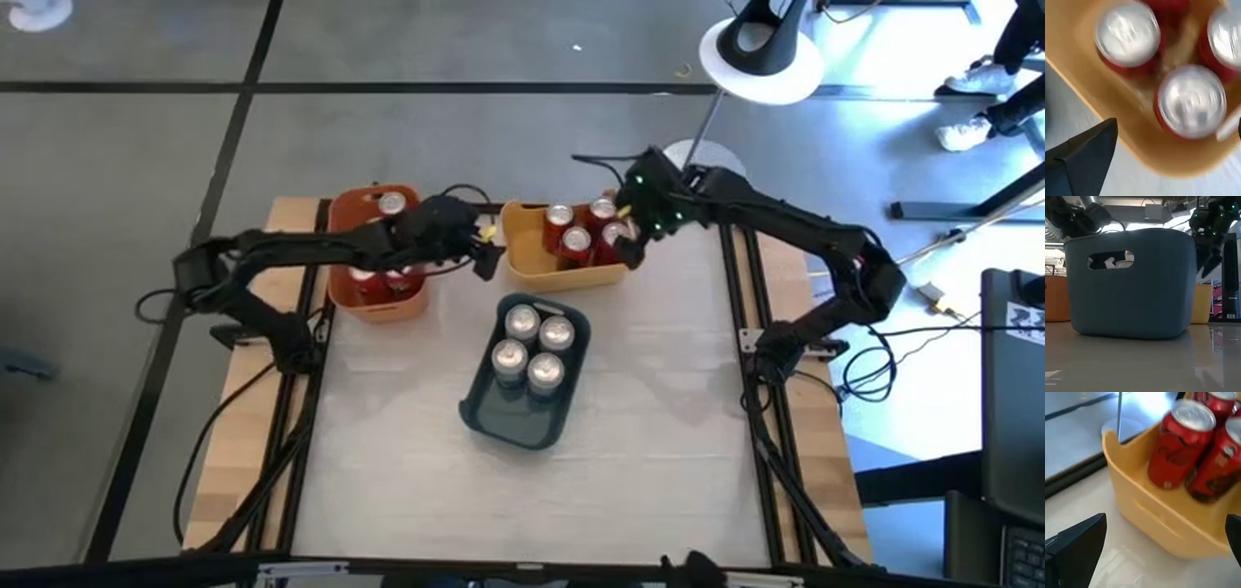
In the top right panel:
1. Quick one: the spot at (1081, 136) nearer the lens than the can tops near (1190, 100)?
yes
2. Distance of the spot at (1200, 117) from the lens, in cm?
approx. 14.7 centimeters
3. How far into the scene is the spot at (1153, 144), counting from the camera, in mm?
approx. 189 millimeters
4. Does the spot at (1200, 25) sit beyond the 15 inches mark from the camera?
no
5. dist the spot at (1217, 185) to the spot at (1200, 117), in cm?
approx. 16.9 centimeters
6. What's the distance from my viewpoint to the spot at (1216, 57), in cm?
approx. 15.0 centimeters
